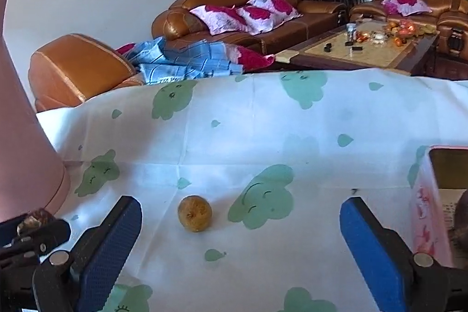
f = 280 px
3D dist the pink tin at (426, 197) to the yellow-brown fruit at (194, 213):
0.16 metres
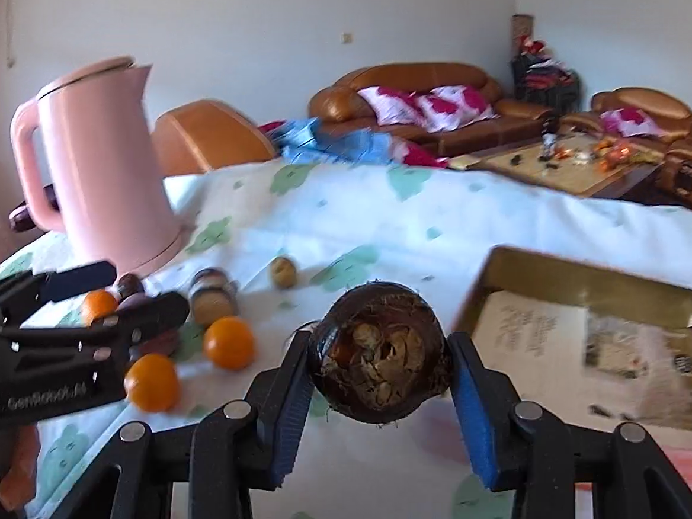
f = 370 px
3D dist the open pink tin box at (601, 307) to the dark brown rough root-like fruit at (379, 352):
0.23 metres
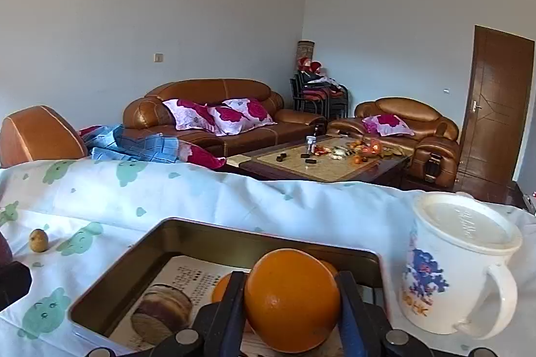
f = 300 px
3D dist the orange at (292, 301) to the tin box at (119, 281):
0.17 metres
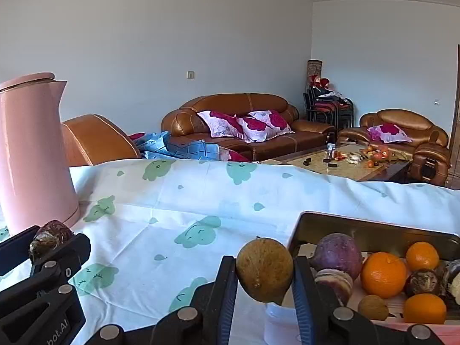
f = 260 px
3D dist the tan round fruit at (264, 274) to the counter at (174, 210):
0.28 metres
